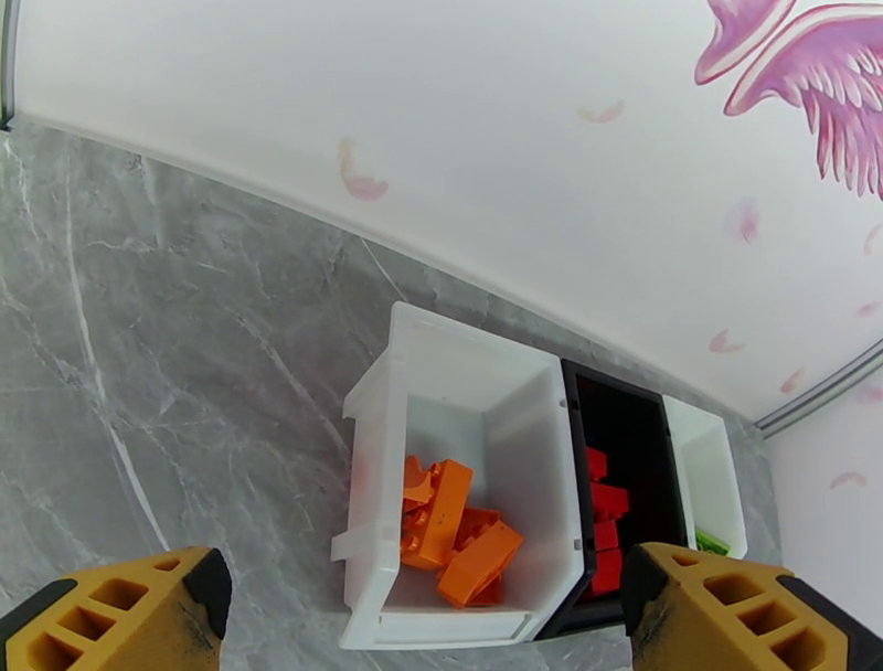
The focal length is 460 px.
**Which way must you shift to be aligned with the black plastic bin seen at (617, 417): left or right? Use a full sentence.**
To line up with the black plastic bin, the gripper must shift right.

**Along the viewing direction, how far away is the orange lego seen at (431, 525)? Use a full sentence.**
Looking through the camera, the orange lego seen at (431, 525) is about 245 millimeters away.

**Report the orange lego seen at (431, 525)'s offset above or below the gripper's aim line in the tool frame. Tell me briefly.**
Move the gripper 115 millimeters down.

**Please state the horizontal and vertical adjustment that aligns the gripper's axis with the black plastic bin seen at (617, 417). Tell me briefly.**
Shift 155 millimeters to the right and 127 millimeters down.

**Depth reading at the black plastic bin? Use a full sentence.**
The black plastic bin lies at roughly 353 millimeters from the camera.

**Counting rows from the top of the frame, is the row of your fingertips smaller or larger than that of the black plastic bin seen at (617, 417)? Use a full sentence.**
The row number is larger for the fingertips.

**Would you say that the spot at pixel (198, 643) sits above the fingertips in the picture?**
No.

